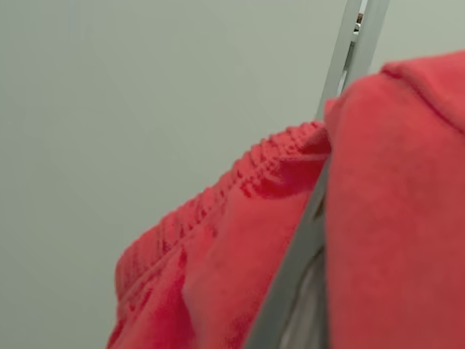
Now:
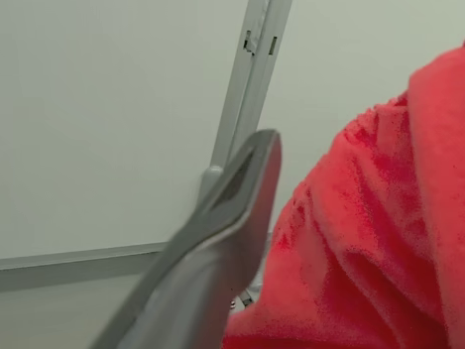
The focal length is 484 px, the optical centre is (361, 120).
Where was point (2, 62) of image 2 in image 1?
[86, 199]
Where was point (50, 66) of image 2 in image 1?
[127, 202]
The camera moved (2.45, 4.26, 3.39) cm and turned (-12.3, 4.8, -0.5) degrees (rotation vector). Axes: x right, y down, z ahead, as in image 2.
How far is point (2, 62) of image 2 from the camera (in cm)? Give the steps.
Same point in image 1: (86, 199)
Lens distortion: too large to triangulate
Depth: about 64.7 cm
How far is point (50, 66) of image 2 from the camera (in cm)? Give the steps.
Same point in image 1: (127, 202)
Lens distortion: too large to triangulate
Depth: about 68.3 cm
